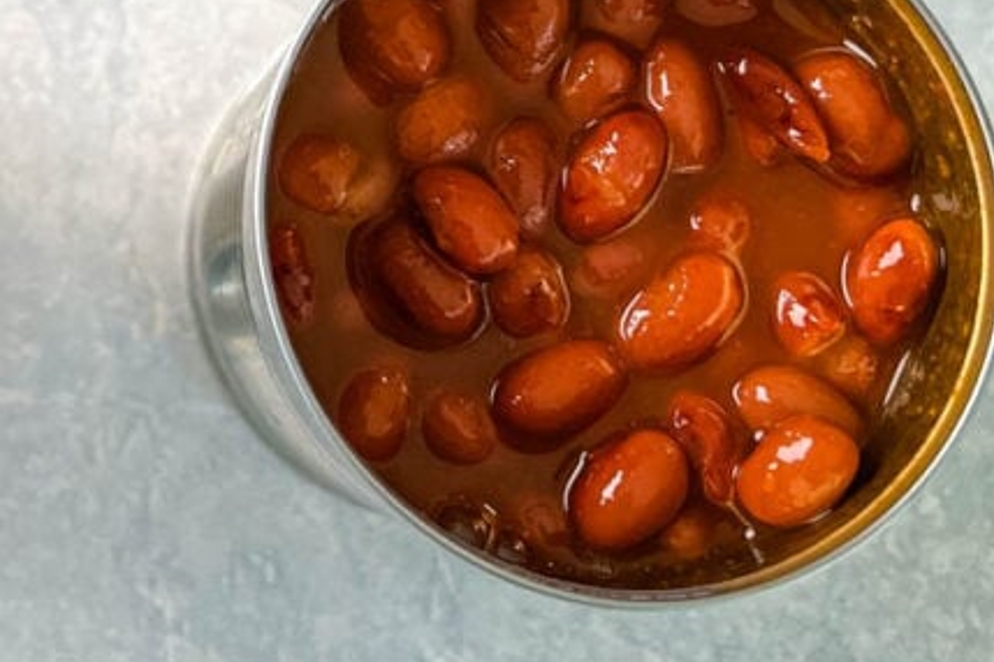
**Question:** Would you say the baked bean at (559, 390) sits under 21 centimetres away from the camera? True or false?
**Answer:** False

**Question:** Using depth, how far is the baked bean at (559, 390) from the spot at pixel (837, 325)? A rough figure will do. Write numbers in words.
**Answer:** Three centimetres

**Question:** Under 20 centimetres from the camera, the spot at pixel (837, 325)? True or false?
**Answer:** False

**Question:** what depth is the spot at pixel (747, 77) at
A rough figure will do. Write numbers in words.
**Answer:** Forty-one centimetres

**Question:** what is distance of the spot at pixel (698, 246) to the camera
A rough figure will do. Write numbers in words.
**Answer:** Forty-one centimetres

